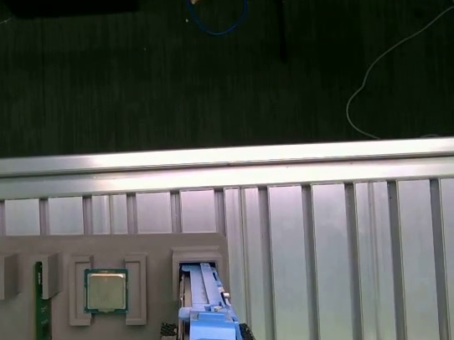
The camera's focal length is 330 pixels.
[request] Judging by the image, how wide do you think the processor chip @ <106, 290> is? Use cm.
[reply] It measures about 3.5 centimeters.
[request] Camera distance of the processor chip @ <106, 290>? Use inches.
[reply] Maybe 10.9 inches.
